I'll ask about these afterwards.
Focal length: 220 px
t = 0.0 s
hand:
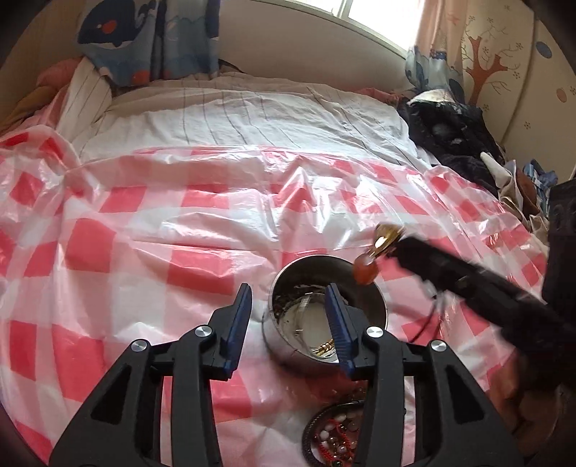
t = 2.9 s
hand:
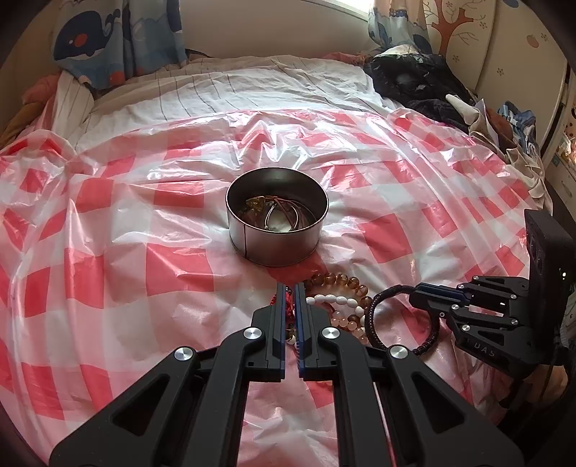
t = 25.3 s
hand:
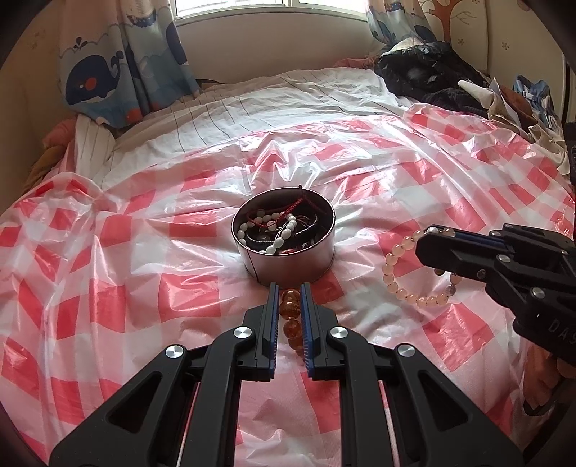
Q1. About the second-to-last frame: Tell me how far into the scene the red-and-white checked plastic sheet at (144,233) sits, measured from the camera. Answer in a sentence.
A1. The depth is 178 millimetres.

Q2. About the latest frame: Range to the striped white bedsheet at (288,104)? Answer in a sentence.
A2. I'd estimate 610 millimetres.

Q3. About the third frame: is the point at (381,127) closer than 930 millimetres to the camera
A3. yep

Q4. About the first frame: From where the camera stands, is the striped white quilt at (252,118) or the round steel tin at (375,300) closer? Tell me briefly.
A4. The round steel tin.

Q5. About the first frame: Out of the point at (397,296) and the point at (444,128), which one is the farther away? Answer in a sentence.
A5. The more distant is the point at (444,128).

